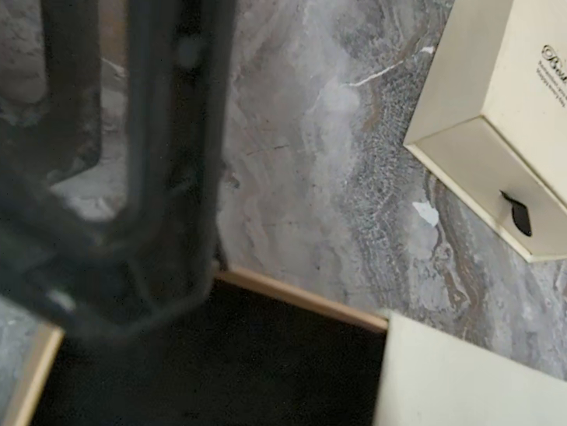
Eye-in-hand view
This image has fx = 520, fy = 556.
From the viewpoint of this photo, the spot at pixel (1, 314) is 11.7 cm away.
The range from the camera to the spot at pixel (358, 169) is 17.4 cm.
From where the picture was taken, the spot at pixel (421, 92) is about 19.4 cm away.
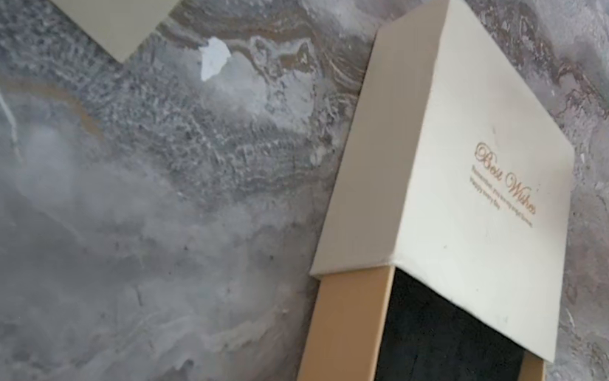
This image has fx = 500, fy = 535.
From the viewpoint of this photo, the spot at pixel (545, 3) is 28.1 cm away.
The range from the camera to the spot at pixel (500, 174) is 16.0 cm.
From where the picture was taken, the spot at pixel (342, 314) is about 13.4 cm away.
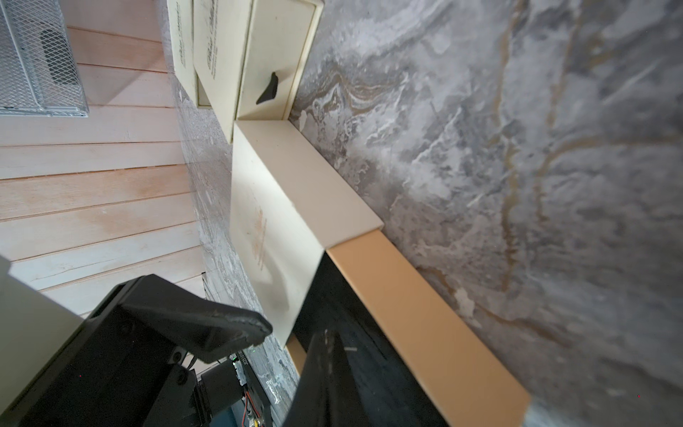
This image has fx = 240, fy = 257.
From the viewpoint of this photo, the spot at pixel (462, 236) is 8.2 cm away.
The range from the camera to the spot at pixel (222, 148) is 28.0 cm.
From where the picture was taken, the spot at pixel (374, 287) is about 8.3 cm away.
